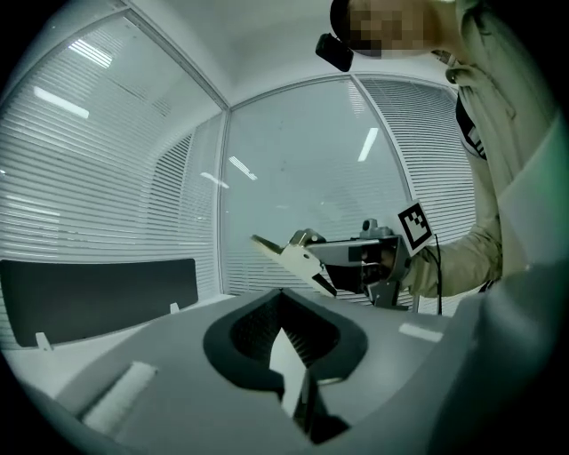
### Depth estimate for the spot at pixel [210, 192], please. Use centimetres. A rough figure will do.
Around 82cm.

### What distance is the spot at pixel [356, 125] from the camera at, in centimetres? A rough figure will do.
It's 67cm away.

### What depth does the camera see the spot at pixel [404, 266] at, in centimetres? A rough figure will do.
Roughly 14cm.

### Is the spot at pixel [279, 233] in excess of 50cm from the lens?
yes

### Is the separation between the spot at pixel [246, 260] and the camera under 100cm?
yes

